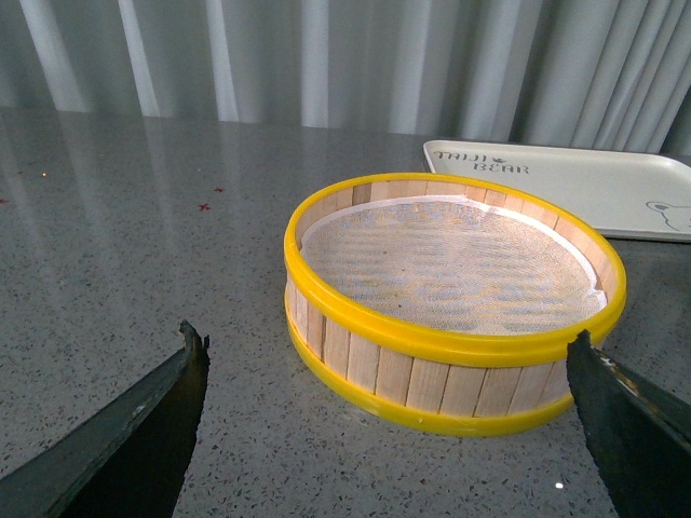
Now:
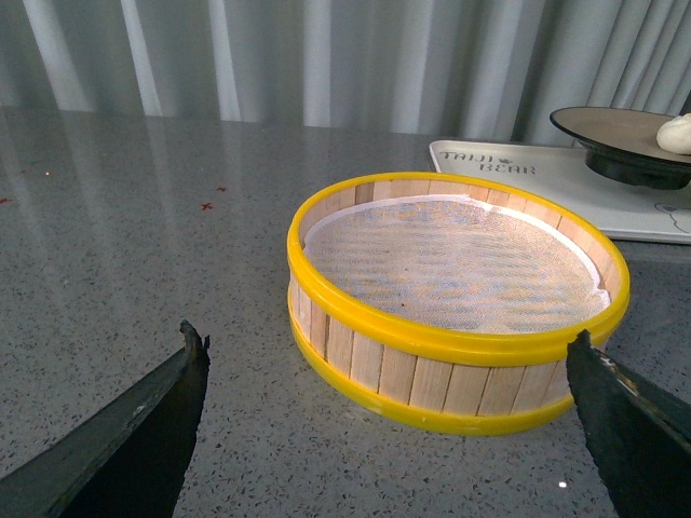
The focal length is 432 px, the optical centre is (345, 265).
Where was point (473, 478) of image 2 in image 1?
[470, 479]
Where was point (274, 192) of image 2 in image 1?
[272, 193]
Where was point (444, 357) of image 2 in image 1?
[440, 358]
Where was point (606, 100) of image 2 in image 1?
[604, 97]
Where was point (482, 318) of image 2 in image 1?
[478, 319]
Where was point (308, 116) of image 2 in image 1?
[306, 116]
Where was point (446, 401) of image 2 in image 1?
[443, 403]
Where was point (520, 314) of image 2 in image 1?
[517, 315]
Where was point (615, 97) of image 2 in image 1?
[614, 93]
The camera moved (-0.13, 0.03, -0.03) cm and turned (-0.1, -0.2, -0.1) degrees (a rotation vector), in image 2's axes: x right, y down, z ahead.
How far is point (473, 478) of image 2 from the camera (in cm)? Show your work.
Same point in image 1: (470, 479)
Lens distortion: small
With the camera's turn undone = (470, 479) rotated by (0.1, 0.2, 0.1) degrees = (471, 478)
Shift in x = 471 − 473 = -2 px, too small to triangulate
Depth ≈ 21.3 cm
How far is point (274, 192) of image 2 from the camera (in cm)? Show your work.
Same point in image 1: (272, 193)
Lens distortion: small
With the camera's turn undone = (272, 193) rotated by (0.1, 0.2, 0.1) degrees = (274, 192)
Shift in x = 274 − 274 = 0 px, too small to triangulate
Depth ≈ 49.8 cm
